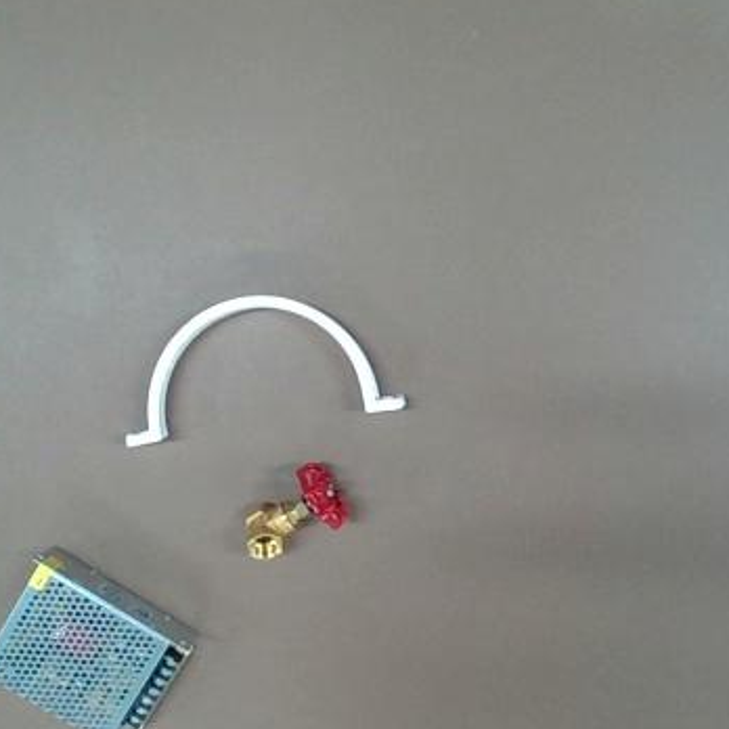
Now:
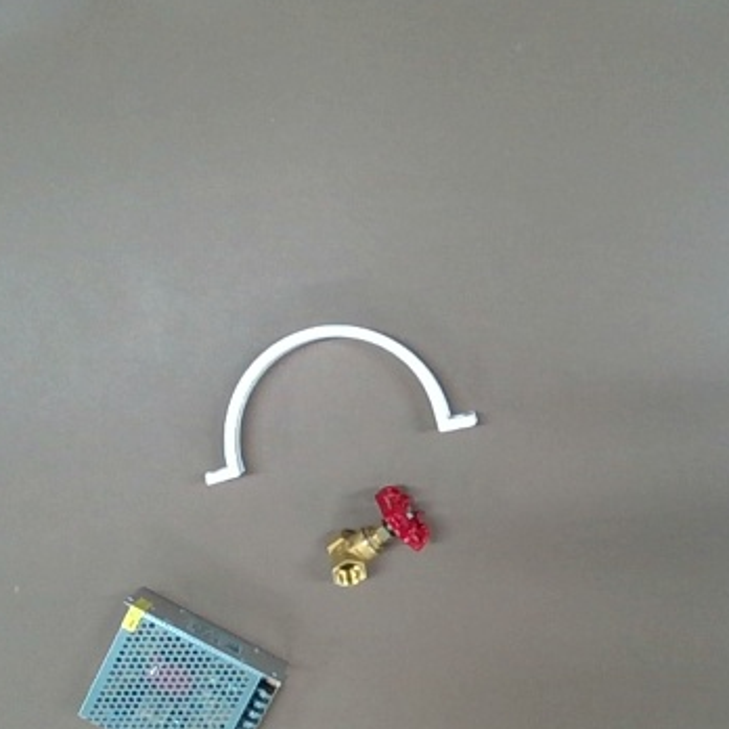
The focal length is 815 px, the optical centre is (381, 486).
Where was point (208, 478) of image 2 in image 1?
[129, 440]
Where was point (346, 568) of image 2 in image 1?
[263, 541]
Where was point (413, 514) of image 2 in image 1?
[334, 492]
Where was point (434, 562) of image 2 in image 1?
[352, 541]
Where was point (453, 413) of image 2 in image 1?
[381, 395]
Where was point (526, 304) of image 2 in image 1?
[463, 292]
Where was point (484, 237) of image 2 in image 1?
[427, 221]
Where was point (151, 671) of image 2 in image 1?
[57, 631]
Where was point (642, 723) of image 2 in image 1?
[543, 714]
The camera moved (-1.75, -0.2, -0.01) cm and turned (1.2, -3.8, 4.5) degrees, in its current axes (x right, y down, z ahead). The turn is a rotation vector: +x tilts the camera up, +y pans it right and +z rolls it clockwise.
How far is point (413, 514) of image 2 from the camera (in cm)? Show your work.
Match in image 1: (334, 492)
Lens distortion: small
Without the rotation = (334, 492) rotated by (-1.2, 3.8, -4.5) degrees = (389, 511)
Shift in x = 389 - 413 = -24 px
Pixels from centre = 389 - 381 = 8 px
Depth = (focal length × move right - pixels from centre × move ahead) / shift = (815 × (-1.75) - 8 × (-0.01)) / (-24) = (-1426.25 - (-0.08)) / (-24) = -1426.17 / (-24) = 59.4 cm
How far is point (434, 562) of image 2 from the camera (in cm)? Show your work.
Match in image 1: (352, 541)
Lens distortion: small
Without the rotation = (352, 541) rotated by (-1.2, 3.8, -4.5) degrees = (411, 558)
Shift in x = 411 - 434 = -23 px
Pixels from centre = 411 - 381 = 30 px
Depth = (focal length × move right - pixels from centre × move ahead) / shift = (815 × (-1.75) - 30 × (-0.01)) / (-23) = (-1426.25 - (-0.3)) / (-23) = -1425.95 / (-23) = 62.0 cm
